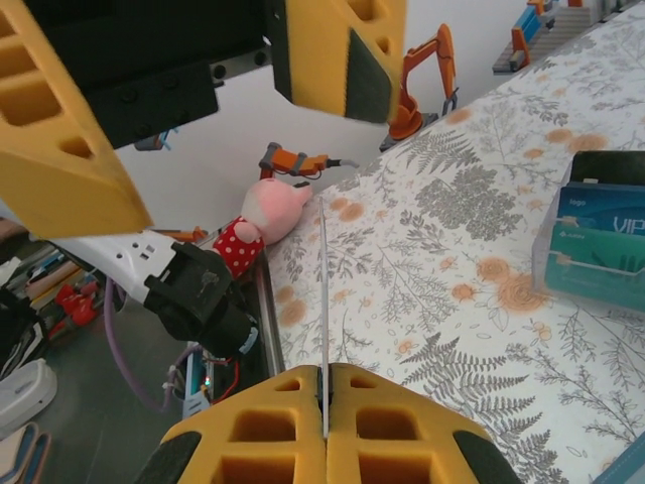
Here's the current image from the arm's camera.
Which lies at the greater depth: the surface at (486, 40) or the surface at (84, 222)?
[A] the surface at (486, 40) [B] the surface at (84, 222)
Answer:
A
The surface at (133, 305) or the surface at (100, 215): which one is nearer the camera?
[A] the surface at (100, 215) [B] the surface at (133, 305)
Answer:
A
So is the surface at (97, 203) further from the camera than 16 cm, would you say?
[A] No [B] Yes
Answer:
A
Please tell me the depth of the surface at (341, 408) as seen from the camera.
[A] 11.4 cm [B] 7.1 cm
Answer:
B
